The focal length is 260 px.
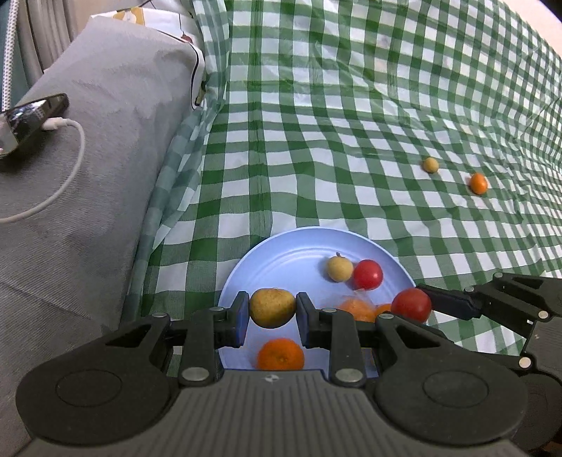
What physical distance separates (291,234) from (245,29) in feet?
1.34

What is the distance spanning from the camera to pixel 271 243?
0.815 feet

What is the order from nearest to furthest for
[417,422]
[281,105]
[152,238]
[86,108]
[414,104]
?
[417,422]
[86,108]
[152,238]
[281,105]
[414,104]

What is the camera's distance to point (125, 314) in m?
0.20

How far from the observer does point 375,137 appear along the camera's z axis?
415 millimetres

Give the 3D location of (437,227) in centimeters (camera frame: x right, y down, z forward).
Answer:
(23.1, -1.0, 31.9)

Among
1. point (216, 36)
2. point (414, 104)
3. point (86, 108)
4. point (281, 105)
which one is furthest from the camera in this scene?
point (414, 104)

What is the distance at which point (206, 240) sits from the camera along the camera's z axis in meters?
0.26

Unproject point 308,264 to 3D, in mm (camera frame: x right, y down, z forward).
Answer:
(34, 30, 258)

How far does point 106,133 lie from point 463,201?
0.49 m

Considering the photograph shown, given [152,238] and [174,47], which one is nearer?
[152,238]

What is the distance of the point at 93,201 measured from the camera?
0.513ft

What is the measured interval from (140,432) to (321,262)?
238 mm

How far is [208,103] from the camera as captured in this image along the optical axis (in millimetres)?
377

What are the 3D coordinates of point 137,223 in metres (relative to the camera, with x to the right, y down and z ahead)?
(-0.131, -0.011, 0.226)

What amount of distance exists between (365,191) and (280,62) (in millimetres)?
304

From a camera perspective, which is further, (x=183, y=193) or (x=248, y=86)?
(x=248, y=86)

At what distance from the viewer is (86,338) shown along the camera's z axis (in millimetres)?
132

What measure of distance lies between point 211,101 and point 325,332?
0.40 m

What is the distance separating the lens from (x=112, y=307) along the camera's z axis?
178 mm

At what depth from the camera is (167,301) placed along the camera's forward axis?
216 millimetres

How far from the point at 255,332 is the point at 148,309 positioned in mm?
99

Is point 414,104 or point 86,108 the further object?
point 414,104
